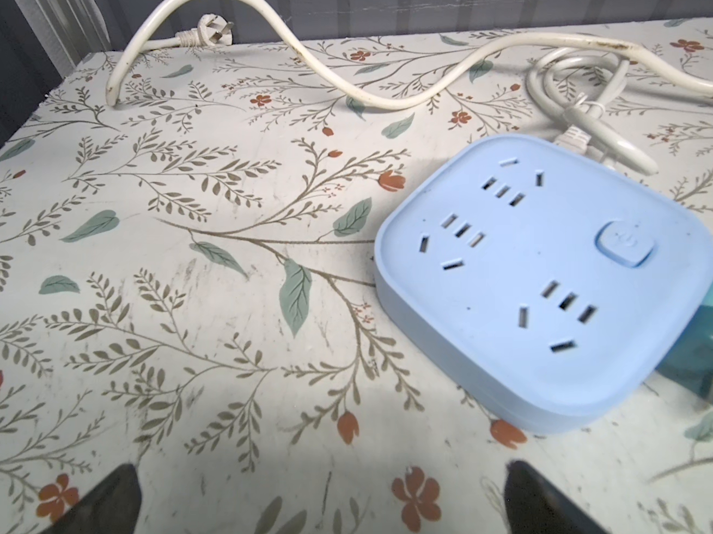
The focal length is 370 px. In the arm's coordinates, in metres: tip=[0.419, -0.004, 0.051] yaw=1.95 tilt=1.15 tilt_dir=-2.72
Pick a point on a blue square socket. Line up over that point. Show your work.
Blue square socket: pixel (544, 281)
Where the gripper would land: (329, 512)
Offset right in the image: about 0.080 m
Offset up in the image: about 0.058 m
Image right, in the arm's axes = (cos(yaw), sin(yaw)) = (cos(1.95), sin(1.95)) = (-0.370, 0.929)
Image up, in the arm's axes = (-sin(yaw), cos(yaw)) = (-0.929, -0.370)
Move = offset right * image right + offset up * image up = 0.080 * (-0.370, 0.929) + 0.058 * (-0.929, -0.370) = (-0.083, 0.053) m
New position = tip + move = (0.419, -0.004) + (-0.083, 0.053) = (0.336, 0.049) m
Distance to move = sqrt((-0.083)^2 + 0.053^2) = 0.098 m
Lined up to begin with (within 0.02 m)? 0.098 >= 0.02, so no
